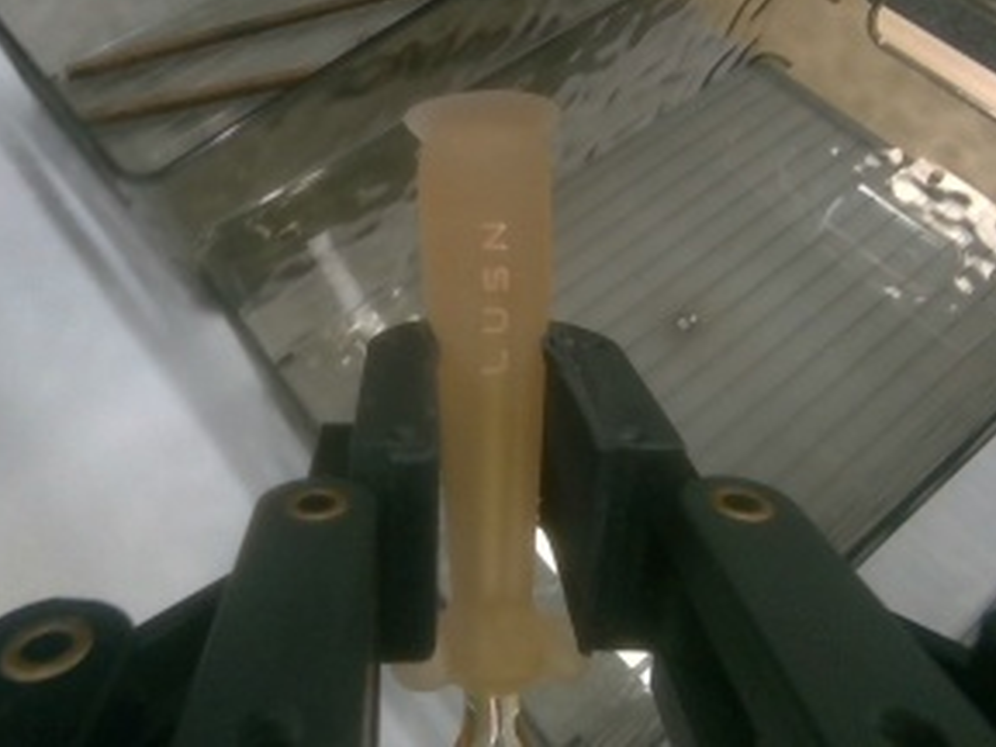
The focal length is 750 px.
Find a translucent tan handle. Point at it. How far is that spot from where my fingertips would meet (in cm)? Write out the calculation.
Where the fingertips would meet: at (480, 376), depth ≈ 11.2 cm
Translucent tan handle: at (485, 133), depth ≈ 8.1 cm
Ahead = object depth - fingertip depth = 8.1 - 11.2 = -3.1 cm
Right of the fingertips ≈ -0.2 cm
Down from the fingertips ≈ -2.8 cm
Total distance = sqrt(ahead^2 + right^2 + down^2) = sqrt((-3.1)^2 + (-0.2)^2 + (-2.8)^2) = 4.2 cm
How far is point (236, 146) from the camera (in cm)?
21.4
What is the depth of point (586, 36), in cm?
23.5
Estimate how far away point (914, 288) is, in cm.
26.3
